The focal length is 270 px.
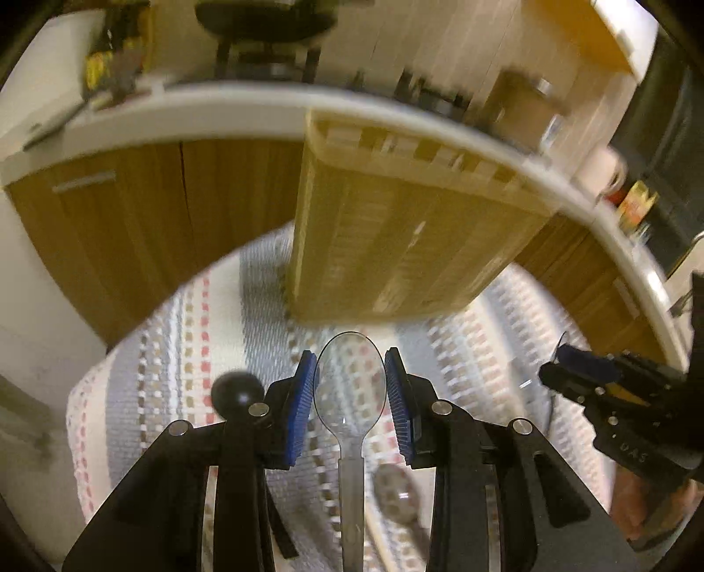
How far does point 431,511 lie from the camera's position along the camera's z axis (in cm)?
14.8

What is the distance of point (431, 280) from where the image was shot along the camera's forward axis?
7.62 inches

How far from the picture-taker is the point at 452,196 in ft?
0.41

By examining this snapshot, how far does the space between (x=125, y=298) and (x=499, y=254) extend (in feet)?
2.18

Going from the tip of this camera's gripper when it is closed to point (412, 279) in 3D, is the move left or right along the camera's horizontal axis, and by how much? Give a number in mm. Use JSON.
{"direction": "right", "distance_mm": 42}

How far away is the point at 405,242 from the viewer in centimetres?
15.2

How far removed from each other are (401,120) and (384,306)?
0.858 ft

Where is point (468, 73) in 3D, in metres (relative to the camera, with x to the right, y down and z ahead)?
(0.434, -0.817, 0.693)

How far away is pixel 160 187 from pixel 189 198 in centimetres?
5.1

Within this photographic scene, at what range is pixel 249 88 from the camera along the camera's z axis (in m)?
0.26

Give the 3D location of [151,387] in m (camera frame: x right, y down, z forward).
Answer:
(-0.150, 0.072, 0.151)

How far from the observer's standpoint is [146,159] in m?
0.25

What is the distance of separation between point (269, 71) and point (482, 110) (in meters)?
0.67

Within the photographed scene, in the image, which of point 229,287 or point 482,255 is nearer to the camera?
point 482,255

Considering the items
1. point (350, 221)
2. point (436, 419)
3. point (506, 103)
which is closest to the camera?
point (436, 419)

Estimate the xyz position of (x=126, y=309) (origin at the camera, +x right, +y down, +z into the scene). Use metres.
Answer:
(-0.525, 0.040, 0.466)

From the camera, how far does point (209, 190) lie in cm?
33.3

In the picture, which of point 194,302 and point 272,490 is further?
point 194,302

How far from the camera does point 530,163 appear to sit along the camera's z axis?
0.48 meters

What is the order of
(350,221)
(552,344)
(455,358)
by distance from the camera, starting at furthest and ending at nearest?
(552,344), (455,358), (350,221)

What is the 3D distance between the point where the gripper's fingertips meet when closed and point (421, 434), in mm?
63

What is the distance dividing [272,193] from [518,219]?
0.33 meters

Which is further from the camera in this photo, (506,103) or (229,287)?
(506,103)

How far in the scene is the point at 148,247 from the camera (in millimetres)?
371

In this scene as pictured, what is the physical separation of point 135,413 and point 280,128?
1.076ft

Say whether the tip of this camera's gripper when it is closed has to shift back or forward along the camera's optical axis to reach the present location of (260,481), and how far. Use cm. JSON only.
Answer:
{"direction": "back", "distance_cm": 7.7}

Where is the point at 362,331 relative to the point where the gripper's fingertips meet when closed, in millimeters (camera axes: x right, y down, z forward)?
(9, -2, 97)
